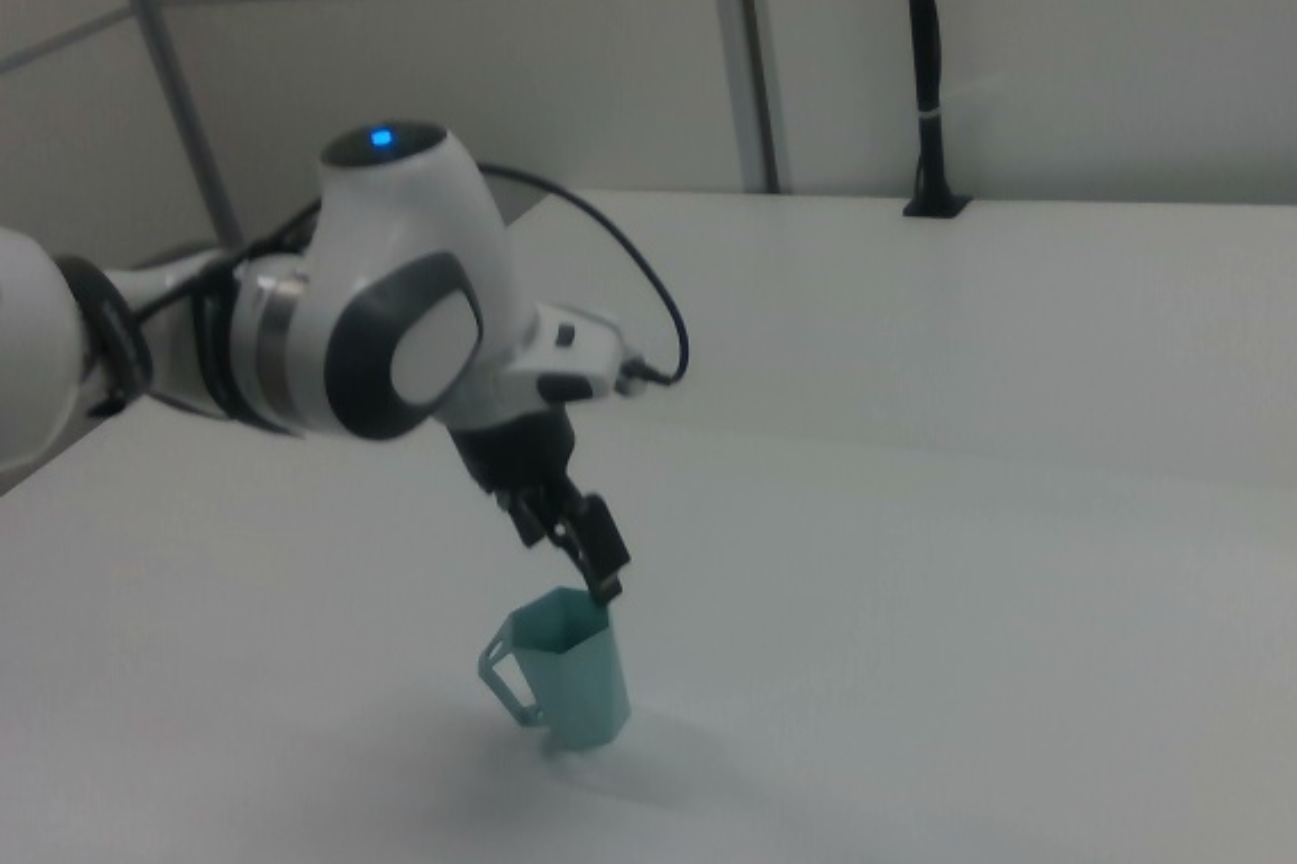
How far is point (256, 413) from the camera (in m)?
0.74
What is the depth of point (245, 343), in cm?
71.4
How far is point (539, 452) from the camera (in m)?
0.86
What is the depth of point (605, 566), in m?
0.90
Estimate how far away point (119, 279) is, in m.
0.70
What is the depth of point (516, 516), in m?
0.98
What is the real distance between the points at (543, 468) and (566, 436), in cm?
2.6
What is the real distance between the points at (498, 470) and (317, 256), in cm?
19.7
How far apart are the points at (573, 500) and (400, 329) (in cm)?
20.6
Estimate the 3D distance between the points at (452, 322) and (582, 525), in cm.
18.3
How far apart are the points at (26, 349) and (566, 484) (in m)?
0.41
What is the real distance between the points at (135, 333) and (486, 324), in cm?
18.5
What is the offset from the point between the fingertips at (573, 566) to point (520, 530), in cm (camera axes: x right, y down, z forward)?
-3.9, -2.6, 1.2
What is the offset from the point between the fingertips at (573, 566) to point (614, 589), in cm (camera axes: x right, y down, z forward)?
3.3, 1.4, -4.3
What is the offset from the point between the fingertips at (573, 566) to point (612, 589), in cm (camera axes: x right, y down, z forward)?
3.1, 1.4, -4.4
